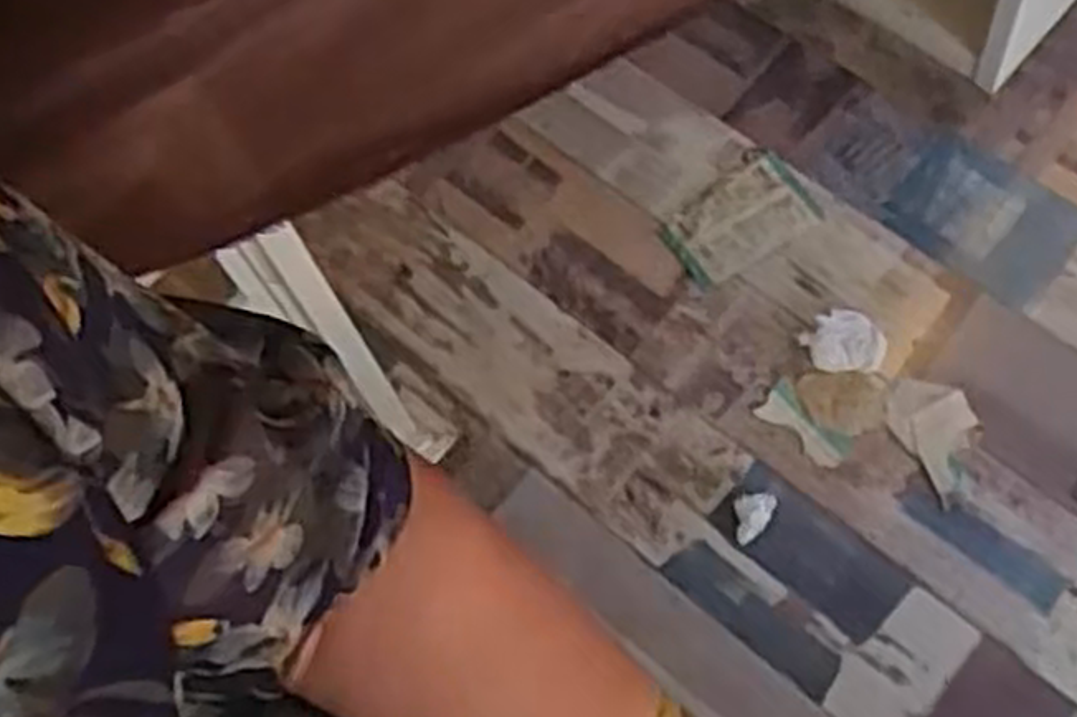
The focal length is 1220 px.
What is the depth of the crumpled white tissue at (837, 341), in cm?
154.9
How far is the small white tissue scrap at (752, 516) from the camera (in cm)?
142.9
